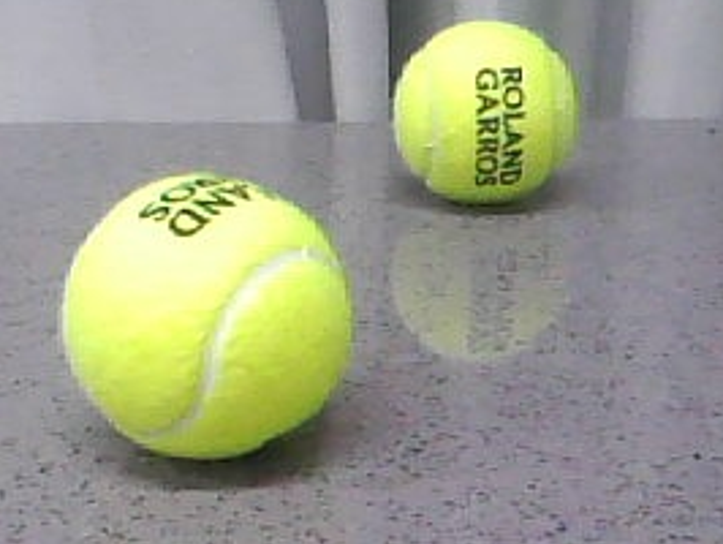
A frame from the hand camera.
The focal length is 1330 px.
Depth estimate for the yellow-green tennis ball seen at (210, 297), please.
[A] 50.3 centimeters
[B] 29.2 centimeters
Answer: [B]
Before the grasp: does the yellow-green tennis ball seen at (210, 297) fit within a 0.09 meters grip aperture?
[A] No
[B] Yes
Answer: [B]
